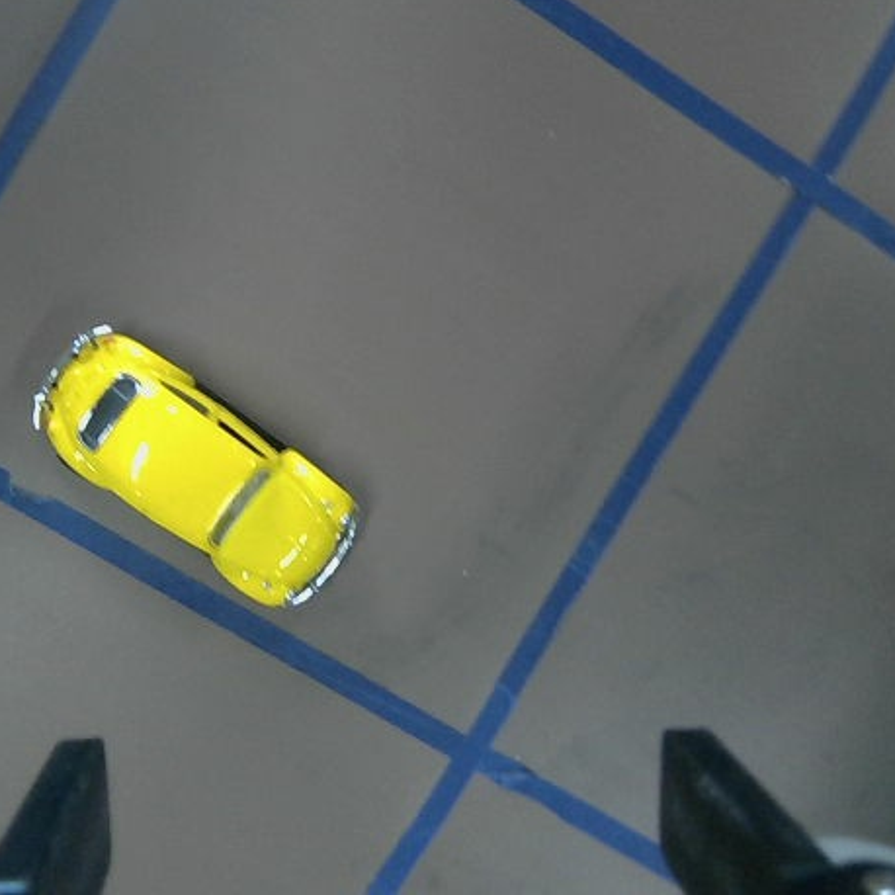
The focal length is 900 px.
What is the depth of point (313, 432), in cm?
32.1
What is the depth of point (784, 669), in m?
0.340
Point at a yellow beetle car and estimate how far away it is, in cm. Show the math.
Position in the image: (122, 415)
Opposite edges: (157, 521), (234, 412)
Size in the image = sqrt((234 - 157)^2 + (521 - 412)^2) = 133 px
Actual size ≈ 4.3 cm
Depth = focal length * actual size / size in the image = 900 * 4.3 / 133 = 29.1 cm
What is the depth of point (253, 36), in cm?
30.6
